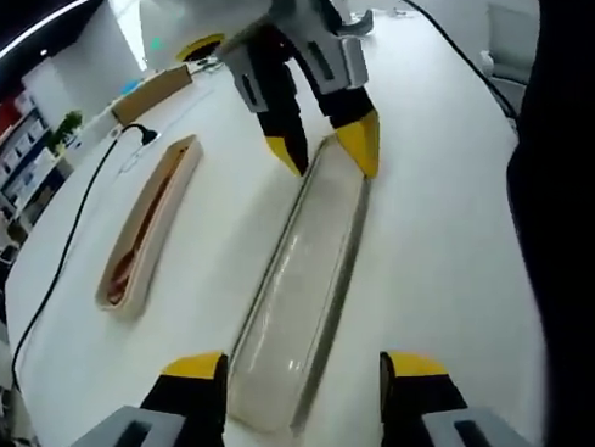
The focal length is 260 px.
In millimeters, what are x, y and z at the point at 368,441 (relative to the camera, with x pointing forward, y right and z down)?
(88, 33, 106)

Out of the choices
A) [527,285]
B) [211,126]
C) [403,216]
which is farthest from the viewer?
[211,126]

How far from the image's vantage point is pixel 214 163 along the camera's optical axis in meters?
0.29

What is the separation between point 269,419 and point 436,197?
0.598ft

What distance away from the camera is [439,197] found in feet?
0.56

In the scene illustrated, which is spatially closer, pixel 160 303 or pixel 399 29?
pixel 160 303

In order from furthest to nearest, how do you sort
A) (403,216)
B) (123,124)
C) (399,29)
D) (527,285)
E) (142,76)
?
1. (142,76)
2. (123,124)
3. (399,29)
4. (403,216)
5. (527,285)

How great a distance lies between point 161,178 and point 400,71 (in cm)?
39.2

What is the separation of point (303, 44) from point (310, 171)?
0.12 m

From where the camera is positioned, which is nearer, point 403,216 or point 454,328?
point 454,328

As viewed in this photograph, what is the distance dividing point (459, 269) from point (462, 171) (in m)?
0.10

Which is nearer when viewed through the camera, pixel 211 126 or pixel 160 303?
pixel 160 303

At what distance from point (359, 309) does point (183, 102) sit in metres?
0.65

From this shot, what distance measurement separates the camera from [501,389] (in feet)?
0.26

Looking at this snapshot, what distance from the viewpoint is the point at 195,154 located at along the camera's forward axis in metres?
0.30

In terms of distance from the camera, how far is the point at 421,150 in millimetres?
207

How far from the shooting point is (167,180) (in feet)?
0.91

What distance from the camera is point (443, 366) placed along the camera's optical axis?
0.10 metres

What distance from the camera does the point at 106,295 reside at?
0.18 meters

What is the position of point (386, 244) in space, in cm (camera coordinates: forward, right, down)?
(15.8, 5.7, 1.3)

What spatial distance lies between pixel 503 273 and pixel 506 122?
0.680 feet

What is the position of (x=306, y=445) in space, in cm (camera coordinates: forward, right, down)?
(9.5, 0.2, 11.1)

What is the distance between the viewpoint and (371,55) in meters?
0.44
